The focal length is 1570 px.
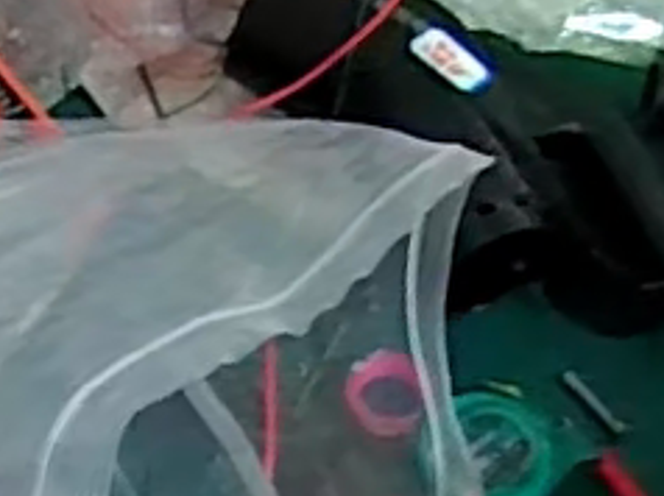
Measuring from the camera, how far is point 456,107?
0.75 m

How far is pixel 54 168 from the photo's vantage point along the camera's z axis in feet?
1.95

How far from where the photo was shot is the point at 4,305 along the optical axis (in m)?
0.57

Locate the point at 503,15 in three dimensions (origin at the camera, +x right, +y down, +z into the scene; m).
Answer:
(0.087, -0.118, 0.805)

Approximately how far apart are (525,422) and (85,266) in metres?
0.22

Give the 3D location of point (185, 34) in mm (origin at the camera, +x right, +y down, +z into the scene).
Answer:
(-77, -111, 818)

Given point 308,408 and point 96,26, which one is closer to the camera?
point 308,408

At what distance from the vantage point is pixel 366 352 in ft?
2.35

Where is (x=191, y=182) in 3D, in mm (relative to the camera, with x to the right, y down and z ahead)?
(-52, -24, 578)

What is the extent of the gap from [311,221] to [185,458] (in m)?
0.10

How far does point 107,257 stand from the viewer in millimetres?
572

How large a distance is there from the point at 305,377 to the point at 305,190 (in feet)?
0.56

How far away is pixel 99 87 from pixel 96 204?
225 millimetres

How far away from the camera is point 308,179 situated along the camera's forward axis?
566 millimetres

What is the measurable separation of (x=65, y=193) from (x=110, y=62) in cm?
21.9

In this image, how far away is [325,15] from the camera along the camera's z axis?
777 mm

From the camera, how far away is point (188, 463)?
0.57 meters

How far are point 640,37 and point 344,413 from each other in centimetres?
26.0

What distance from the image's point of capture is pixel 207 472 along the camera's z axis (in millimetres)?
568
